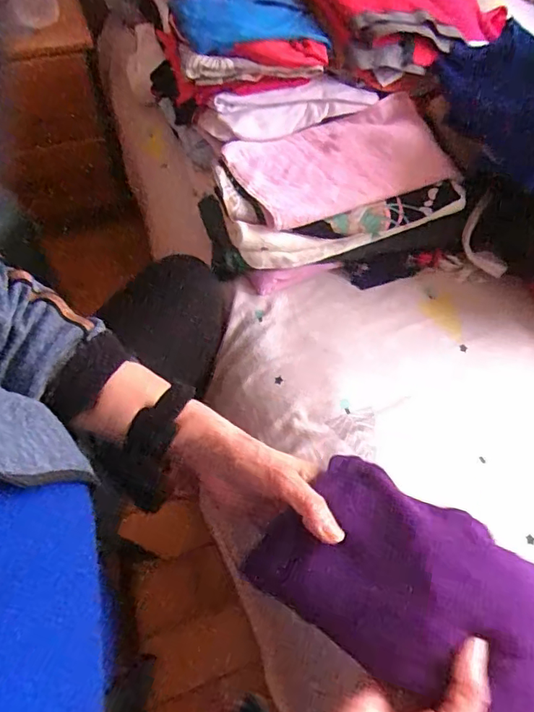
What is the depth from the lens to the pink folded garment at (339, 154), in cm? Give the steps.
Edge pixels: (244, 192), (433, 134)
Real span parallel to the image plane ≈ 27.1 cm
Span in the image = sqrt((433 - 244)^2 + (192 - 134)^2) = 198 px
Focal length ≈ 510 px
Depth = focal length * real span / span in the image = 510 * 27.1 / 198 = 69.8 cm
